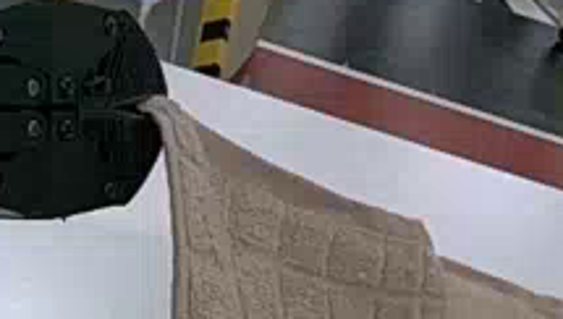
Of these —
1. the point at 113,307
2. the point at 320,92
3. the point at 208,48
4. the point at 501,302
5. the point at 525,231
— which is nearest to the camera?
the point at 113,307

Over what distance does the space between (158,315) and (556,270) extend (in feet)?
0.97

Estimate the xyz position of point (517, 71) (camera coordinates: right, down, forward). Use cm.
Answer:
(172.3, -63.7, 392.9)

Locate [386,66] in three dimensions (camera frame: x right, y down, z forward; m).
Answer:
(0.625, -0.552, 3.293)

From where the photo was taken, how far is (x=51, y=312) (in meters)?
0.30

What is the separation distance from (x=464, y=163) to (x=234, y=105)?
226 mm

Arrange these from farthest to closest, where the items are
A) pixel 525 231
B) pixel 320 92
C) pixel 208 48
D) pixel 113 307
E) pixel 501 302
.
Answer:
pixel 320 92
pixel 208 48
pixel 525 231
pixel 501 302
pixel 113 307

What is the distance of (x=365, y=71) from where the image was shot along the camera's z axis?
3.12 m

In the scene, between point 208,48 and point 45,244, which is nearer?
point 45,244

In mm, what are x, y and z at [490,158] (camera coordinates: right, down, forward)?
(974, -4, 2544)

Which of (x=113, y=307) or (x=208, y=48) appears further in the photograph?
(x=208, y=48)

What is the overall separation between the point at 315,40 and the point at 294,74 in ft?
2.05

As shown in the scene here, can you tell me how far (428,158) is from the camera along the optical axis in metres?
0.53

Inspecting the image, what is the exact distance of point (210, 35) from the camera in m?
2.17

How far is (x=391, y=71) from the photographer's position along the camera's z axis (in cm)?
322.8

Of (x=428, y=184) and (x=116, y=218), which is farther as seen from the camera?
(x=428, y=184)

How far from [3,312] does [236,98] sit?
29.2 centimetres

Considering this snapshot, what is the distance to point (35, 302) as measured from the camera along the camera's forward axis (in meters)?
0.30

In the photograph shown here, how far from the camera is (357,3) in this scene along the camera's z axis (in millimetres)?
4425

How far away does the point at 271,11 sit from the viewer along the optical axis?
368.2 cm

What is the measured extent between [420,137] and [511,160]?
463 millimetres

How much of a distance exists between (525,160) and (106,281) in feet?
8.61

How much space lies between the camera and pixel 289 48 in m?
3.14
